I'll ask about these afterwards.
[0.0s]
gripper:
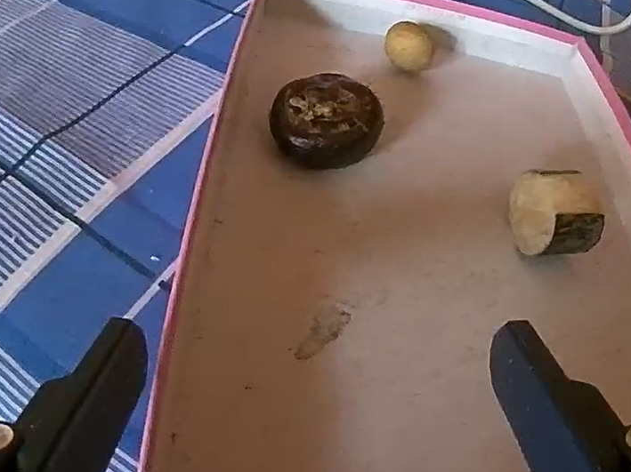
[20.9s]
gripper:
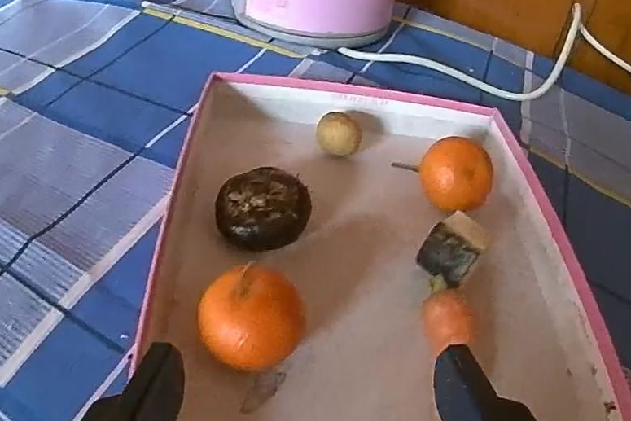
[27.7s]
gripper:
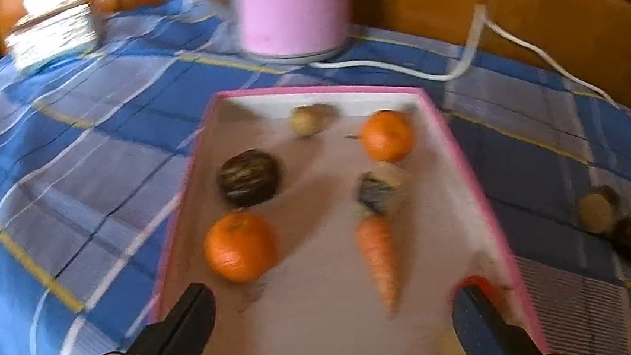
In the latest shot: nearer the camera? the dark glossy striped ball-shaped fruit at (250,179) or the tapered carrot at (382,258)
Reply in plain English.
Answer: The tapered carrot is closer.
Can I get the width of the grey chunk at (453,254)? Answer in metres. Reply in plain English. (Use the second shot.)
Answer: About 0.026 metres across.
